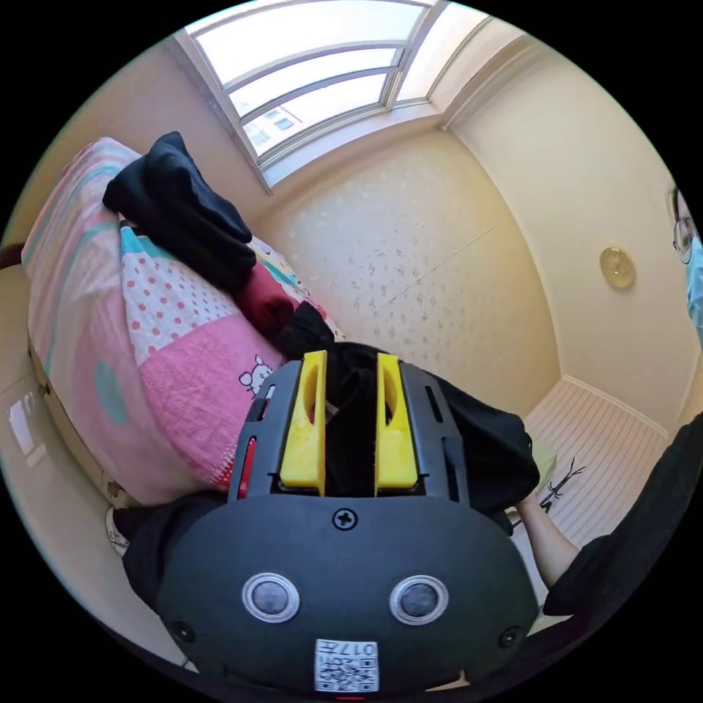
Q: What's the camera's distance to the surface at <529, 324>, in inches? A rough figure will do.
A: 78
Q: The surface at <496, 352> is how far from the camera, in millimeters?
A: 2051
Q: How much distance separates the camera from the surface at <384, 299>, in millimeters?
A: 1821
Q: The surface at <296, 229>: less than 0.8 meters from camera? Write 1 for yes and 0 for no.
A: 0
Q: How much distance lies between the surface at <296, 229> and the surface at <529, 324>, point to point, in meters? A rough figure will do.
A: 2.74
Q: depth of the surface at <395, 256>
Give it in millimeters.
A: 1700
